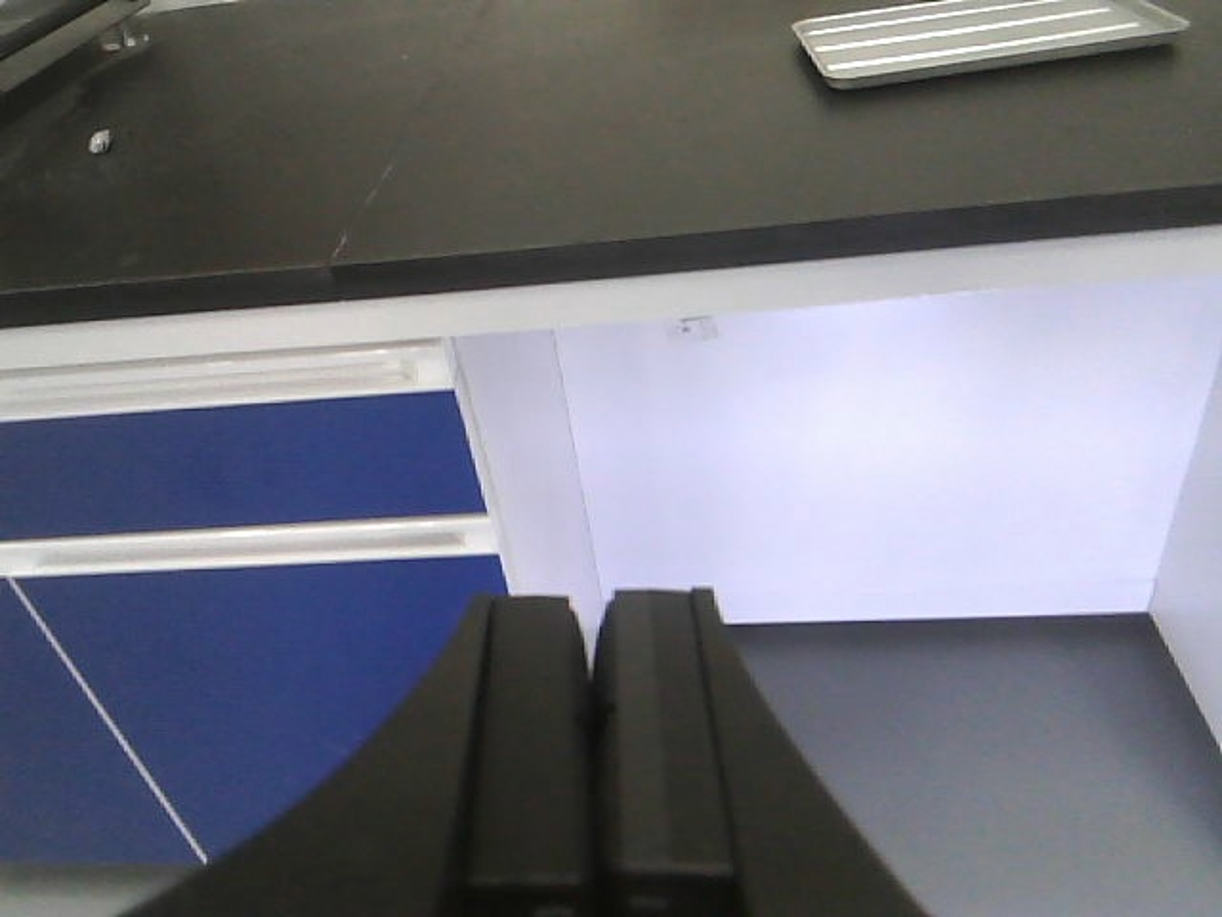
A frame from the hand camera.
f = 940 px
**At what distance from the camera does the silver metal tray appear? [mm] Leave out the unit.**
693

